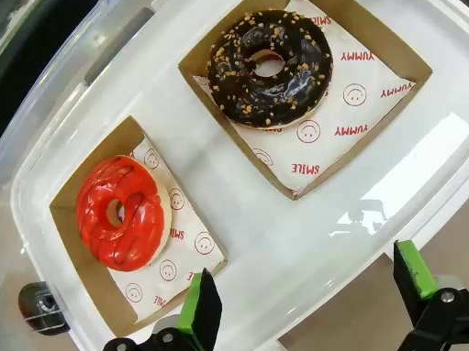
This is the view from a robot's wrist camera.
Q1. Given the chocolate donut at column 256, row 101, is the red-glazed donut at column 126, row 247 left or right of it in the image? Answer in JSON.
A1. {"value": "left"}

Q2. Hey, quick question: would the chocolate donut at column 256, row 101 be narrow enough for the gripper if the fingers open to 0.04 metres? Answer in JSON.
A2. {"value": false}

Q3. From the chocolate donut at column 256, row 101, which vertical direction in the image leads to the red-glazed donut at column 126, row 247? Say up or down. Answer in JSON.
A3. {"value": "down"}

